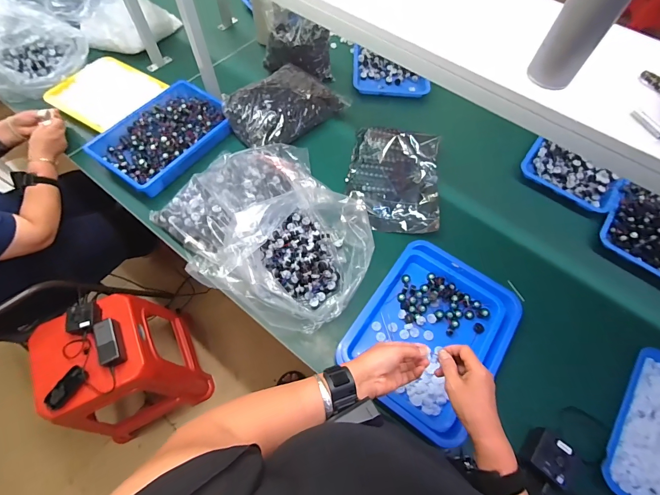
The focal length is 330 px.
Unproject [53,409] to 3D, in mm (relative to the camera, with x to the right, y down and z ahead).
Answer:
(-754, 442, 896)

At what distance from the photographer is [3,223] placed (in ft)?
2.748

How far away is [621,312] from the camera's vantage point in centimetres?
86.0

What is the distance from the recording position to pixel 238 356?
138.8 centimetres

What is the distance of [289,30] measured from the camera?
103.6 cm

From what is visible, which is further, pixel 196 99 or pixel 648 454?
pixel 196 99

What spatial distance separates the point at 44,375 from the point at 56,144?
666 mm

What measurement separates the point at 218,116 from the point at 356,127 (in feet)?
1.405

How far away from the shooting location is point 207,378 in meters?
1.347

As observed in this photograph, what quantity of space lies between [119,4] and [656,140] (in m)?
1.403

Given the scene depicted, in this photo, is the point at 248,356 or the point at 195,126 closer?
the point at 195,126

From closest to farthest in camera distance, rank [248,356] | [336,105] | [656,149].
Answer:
1. [656,149]
2. [336,105]
3. [248,356]

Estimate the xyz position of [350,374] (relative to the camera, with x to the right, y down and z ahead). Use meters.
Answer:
(0.027, 0.170, 0.438)

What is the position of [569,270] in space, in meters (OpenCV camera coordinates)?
(0.663, 0.064, 0.908)

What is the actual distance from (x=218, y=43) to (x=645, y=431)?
5.588 feet

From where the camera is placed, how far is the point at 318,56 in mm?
1082

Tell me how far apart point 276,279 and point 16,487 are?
132.4 centimetres

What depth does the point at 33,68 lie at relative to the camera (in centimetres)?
110.6

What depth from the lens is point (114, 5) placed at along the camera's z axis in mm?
1045

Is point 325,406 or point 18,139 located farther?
point 18,139

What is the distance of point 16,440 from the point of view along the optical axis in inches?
56.61

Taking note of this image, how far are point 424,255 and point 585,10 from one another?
20.45 inches

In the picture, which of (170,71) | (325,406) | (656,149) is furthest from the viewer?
(170,71)
